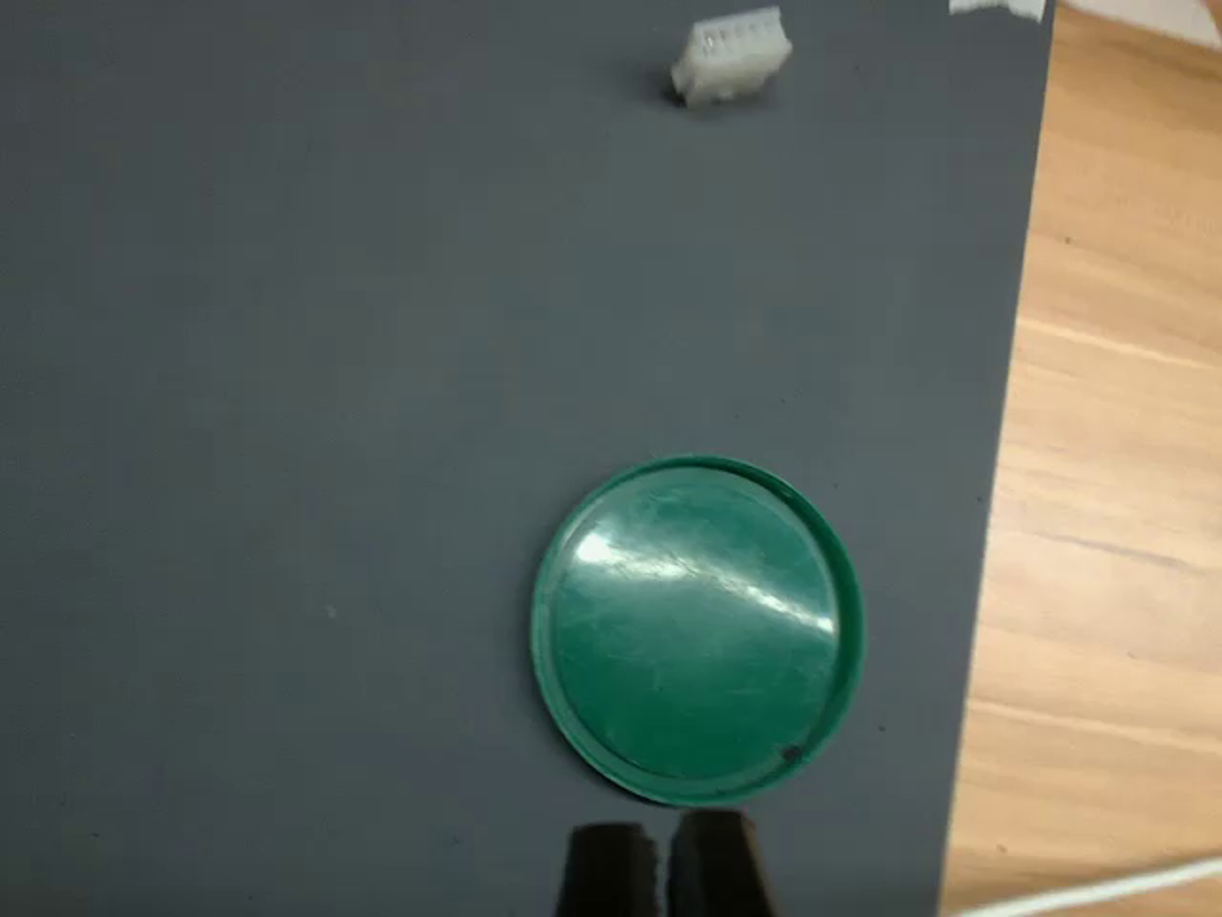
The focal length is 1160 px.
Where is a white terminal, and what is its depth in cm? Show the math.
Location: (732, 56)
Edges: (670, 70), (792, 44)
Size in pixels = sqrt((792 - 670)^2 + (70 - 44)^2) = 125 px
True size ≈ 3.2 cm
Distance from the camera = focal length * true size / size in pixels = 1160 * 3.2 / 125 = 29.7 cm
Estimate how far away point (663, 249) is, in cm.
31.6
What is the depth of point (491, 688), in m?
0.287
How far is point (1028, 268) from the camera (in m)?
0.338
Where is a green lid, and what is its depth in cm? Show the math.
Location: (695, 625)
Edges: (574, 510), (816, 751)
Size in pixels = sqrt((816 - 574)^2 + (751 - 510)^2) = 342 px
True size ≈ 8.7 cm
Distance from the camera = focal length * true size / size in pixels = 1160 * 8.7 / 342 = 29.5 cm
